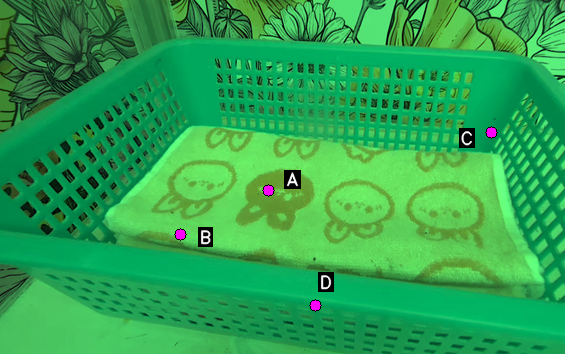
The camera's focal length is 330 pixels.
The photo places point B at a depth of 0.22 m.
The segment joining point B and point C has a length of 0.27 m.
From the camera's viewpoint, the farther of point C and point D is point C.
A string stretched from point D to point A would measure 0.14 m.
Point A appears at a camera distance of 0.25 m.
